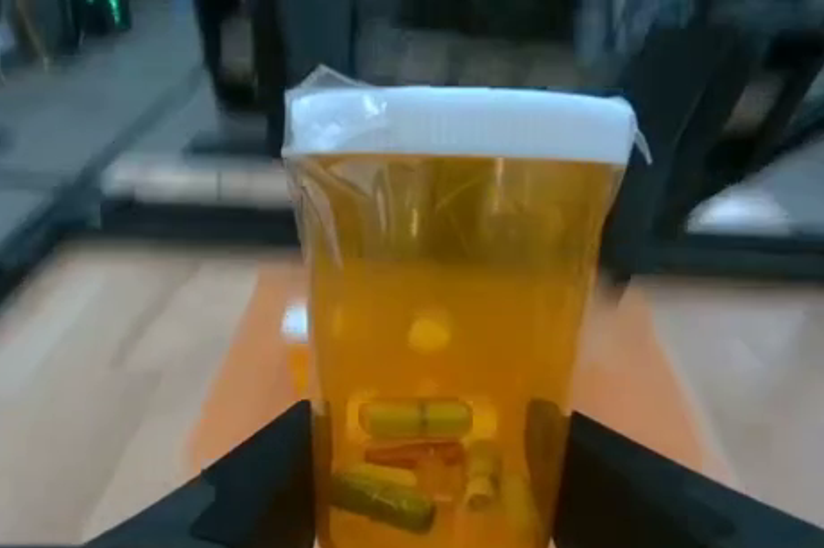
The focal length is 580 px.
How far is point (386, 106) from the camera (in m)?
0.066
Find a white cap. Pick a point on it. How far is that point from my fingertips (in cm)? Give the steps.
Where the fingertips would meet: pixel (431, 429), depth: about 11.0 cm
White cap: pixel (473, 122), depth: about 6.5 cm
Forward = object depth - fingertip depth = 6.5 - 11.0 = -4.5 cm
Right of the fingertips: about 0.1 cm
Down from the fingertips: about -4.2 cm
Distance = sqrt(forward^2 + right^2 + down^2) = sqrt((-4.5)^2 + 0.1^2 + (-4.2)^2) = 6.2 cm
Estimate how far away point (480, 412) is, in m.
0.080
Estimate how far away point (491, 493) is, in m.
0.082
